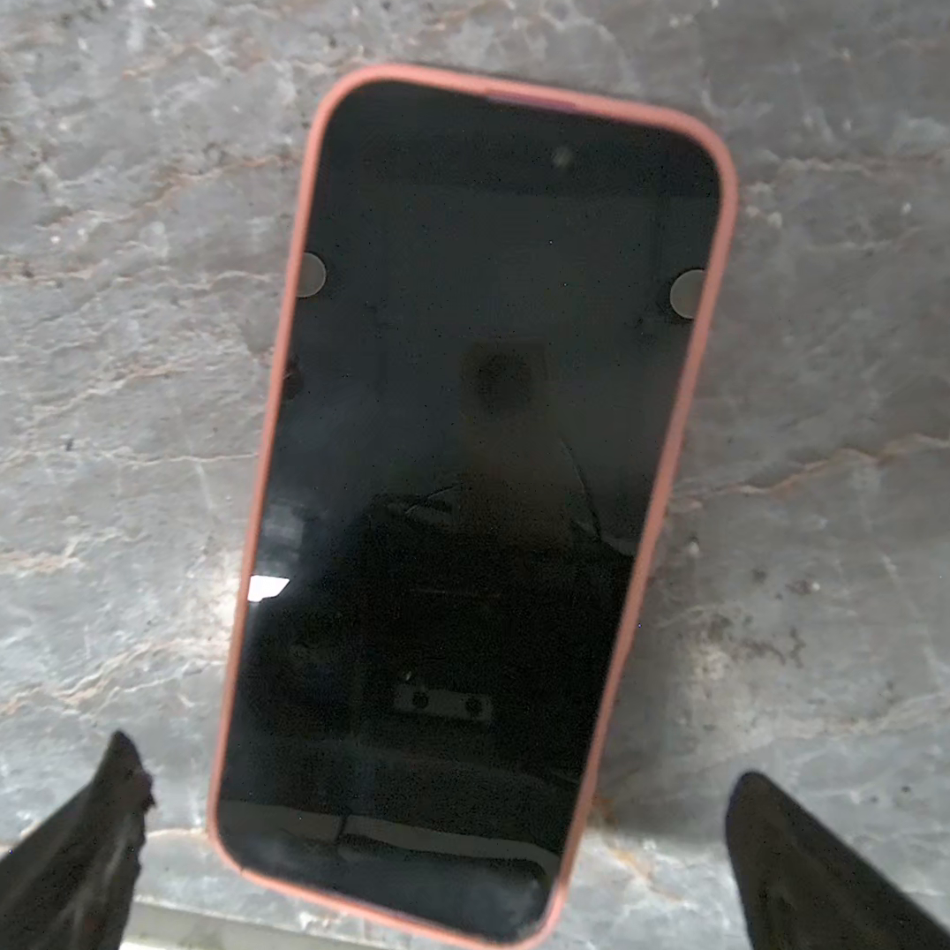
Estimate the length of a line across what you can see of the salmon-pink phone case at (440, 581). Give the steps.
Actual size ≈ 15.6 cm
Edge pixels: (373, 920), (540, 86)
Size in the image = √((540 - 373)² + (920 - 86)²) = 851 px
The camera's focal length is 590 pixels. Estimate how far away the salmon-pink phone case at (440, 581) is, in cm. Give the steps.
Distance = focal length · actual size / size in the image = 590 · 15.6 / 851 = 10.8 cm
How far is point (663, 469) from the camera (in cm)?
10.8
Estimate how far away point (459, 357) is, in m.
0.110
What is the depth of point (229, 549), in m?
0.126
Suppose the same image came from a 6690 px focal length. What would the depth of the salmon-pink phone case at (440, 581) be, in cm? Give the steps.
Distance = focal length · actual size / size in the image = 6690 · 15.6 / 851 = 122.6 cm
